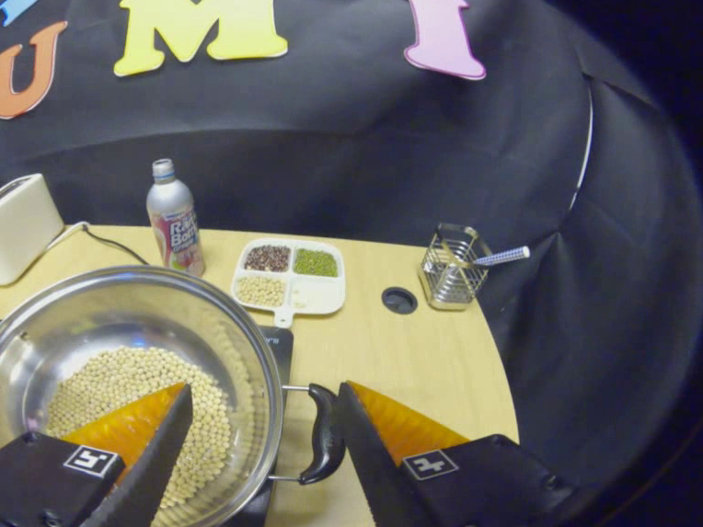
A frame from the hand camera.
Question: What's the depth of the black cloth wall at [318, 150] in this frame (centimeters)? Answer in JSON.
Answer: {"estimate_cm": 52.8}

Question: Seen from the camera, which is farther off, point [236, 235] or point [323, 349]? Answer in JSON.
Answer: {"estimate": "point [236, 235]"}

Question: Please tell me the depth of point [159, 205] as seen from the camera. Report lengths in centimeters. Answer in JSON.
Answer: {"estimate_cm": 30.2}

Question: Tell me the distance between the camera and point [38, 267]. Report lengths in centimeters. Answer in JSON.
Answer: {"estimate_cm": 33.1}

Question: What is the true 3D distance from the black cloth wall at [318, 150] to point [398, 87] (centimeters)? Answer in JSON.
Answer: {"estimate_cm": 21.5}

Question: How far apart, point to point, are point [159, 205] and point [323, 349] (centimeters)? Answer in JSON.
Answer: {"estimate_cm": 28.2}

Question: Please tell me the depth of point [20, 269] as seen from the camera. Report lengths in centimeters. Answer in JSON.
Answer: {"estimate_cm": 29.0}

